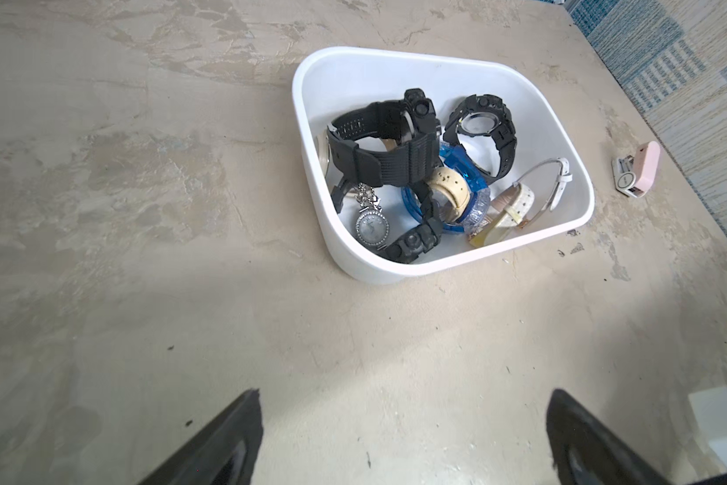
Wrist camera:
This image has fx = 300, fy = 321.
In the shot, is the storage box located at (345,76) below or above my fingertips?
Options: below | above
above
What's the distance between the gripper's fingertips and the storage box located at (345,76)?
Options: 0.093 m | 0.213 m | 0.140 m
0.213 m
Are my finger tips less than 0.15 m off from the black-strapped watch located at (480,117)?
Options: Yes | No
No
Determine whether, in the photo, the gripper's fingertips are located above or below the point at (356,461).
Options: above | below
above
